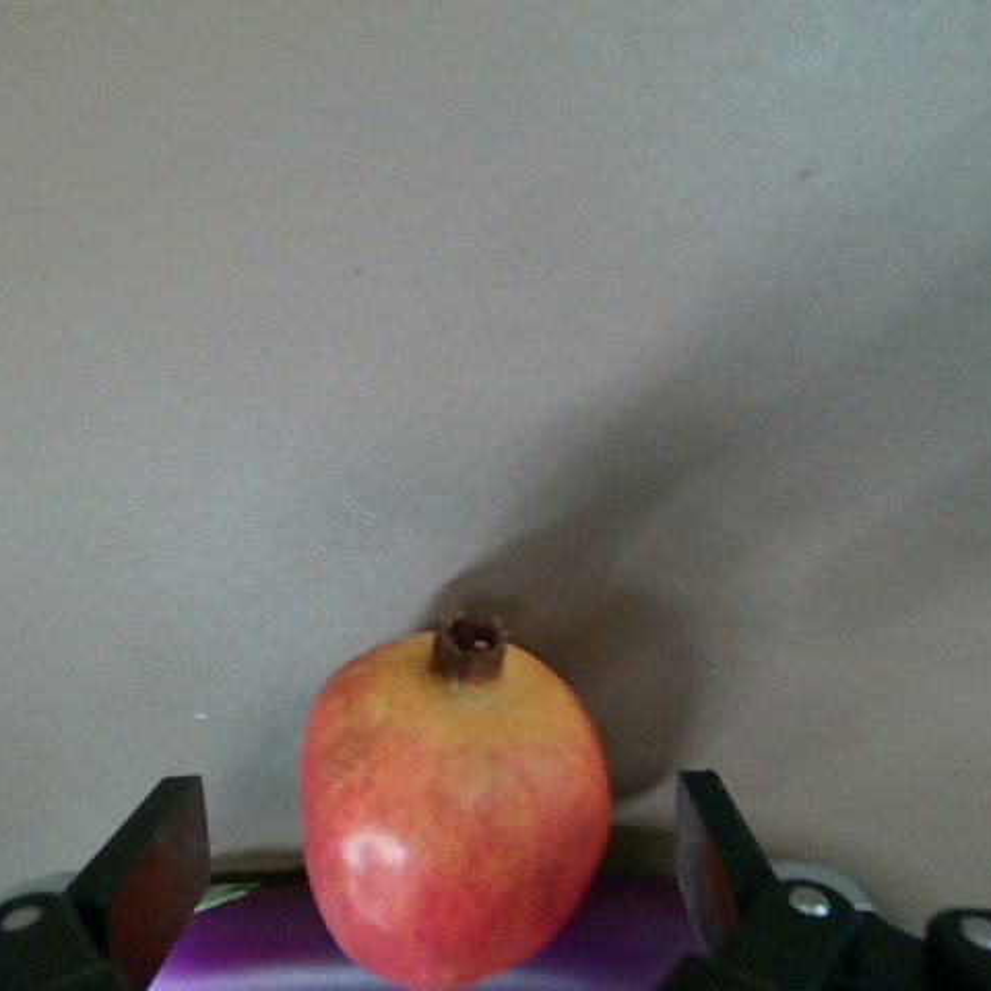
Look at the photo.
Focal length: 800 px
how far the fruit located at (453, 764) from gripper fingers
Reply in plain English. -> Straight-line range from the fingertips to the fruit located at (453, 764): 0.5 centimeters.
